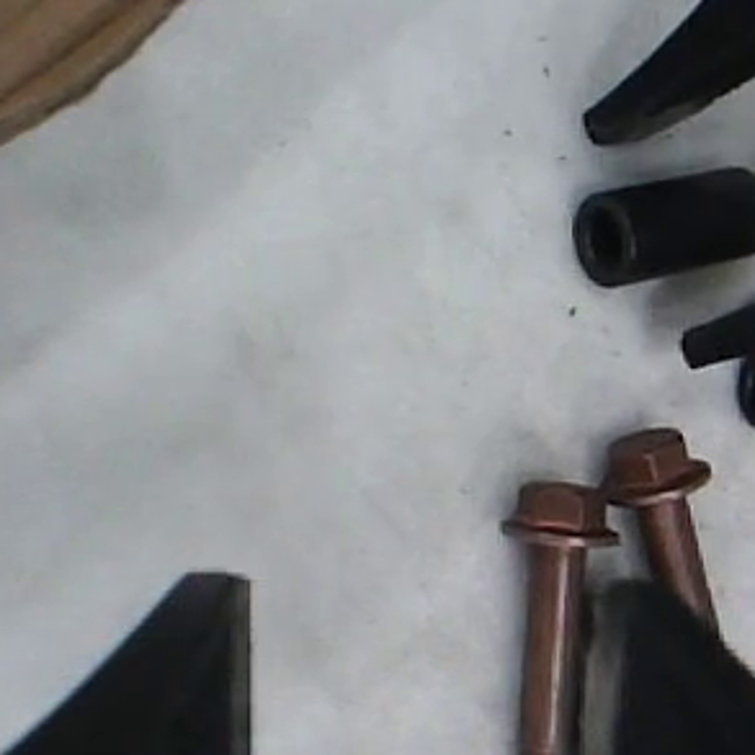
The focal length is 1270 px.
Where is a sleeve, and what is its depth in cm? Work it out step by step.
Pixel: (671, 228)
Endpoints: (662, 180), (682, 271)
Size in the image = √((682 − 662)² + (271 − 180)²) = 93 px
True size ≈ 1.7 cm
Distance from the camera = focal length × true size ÷ size in the image = 1270 × 1.7 ÷ 93 = 23.2 cm
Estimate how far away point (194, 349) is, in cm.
19.7
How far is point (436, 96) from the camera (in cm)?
22.0
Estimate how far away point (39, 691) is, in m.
0.183
